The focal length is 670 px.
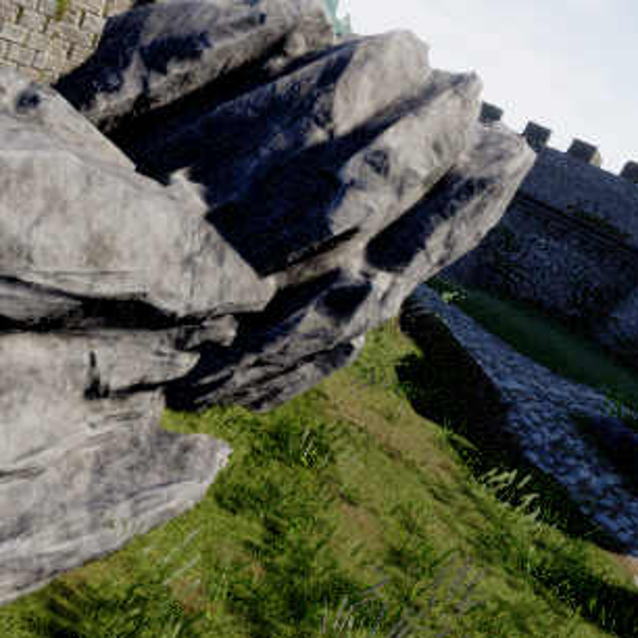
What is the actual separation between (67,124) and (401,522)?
7.14 meters

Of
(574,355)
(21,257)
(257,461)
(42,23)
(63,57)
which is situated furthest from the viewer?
(574,355)

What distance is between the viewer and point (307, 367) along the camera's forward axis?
9.71 m

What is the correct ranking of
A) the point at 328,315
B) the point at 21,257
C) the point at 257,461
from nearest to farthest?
1. the point at 21,257
2. the point at 328,315
3. the point at 257,461

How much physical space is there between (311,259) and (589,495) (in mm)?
10212

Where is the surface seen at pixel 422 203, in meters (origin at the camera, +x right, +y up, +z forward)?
(1.21, 1.45, 8.25)

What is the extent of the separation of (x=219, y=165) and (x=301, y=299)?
1858 millimetres

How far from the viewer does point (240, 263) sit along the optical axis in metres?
6.89

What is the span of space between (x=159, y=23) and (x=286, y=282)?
11.0ft

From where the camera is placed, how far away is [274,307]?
8.02 metres

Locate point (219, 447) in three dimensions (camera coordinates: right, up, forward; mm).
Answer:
(-1301, -1546, 8716)

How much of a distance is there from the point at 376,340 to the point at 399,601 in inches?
262

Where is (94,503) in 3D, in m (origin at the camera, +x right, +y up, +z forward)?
(-2.05, -1.62, 6.15)

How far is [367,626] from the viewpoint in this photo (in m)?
8.33

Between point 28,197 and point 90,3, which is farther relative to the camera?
point 90,3

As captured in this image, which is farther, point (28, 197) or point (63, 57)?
point (63, 57)

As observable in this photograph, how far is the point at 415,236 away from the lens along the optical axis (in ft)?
27.1

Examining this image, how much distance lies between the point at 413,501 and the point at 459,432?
3.89 meters

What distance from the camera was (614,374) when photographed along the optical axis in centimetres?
2684

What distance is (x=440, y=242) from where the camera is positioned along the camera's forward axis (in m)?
8.38

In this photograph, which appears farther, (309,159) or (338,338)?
(338,338)

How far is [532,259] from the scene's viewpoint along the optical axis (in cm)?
3517

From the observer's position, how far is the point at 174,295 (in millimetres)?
5904
